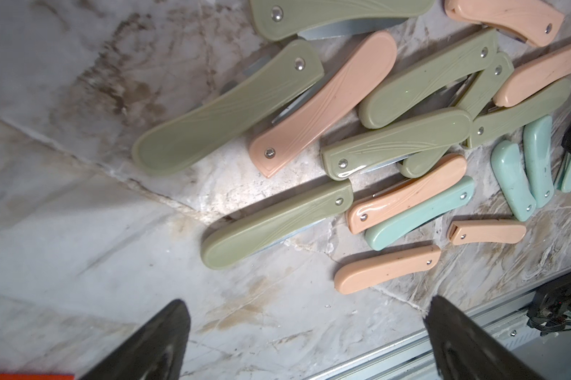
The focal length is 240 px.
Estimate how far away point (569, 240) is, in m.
0.309
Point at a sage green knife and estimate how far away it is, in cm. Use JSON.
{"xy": [176, 143], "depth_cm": 11.4}
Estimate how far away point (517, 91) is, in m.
0.173
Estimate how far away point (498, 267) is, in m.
0.273
